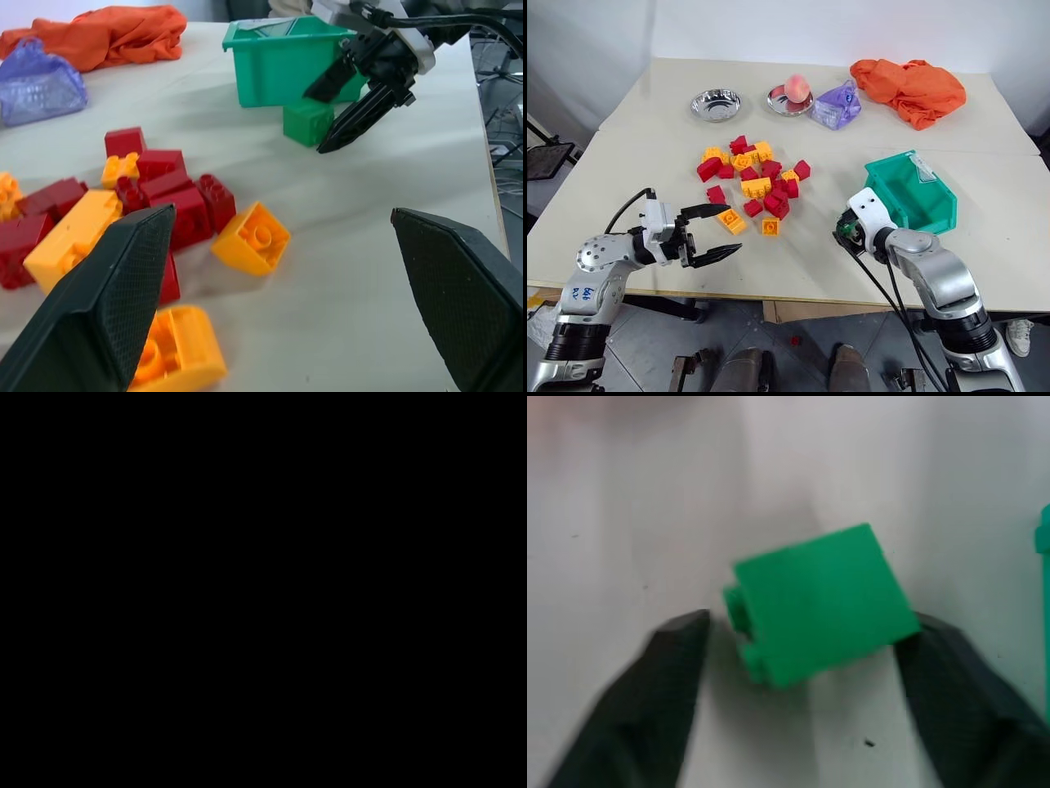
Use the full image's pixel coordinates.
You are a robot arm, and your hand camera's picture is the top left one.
Measured across, the green block near x=308, y=122 comes to 2.1 inches.
The scene depth at the green block near x=308, y=122 is 12.1 inches.
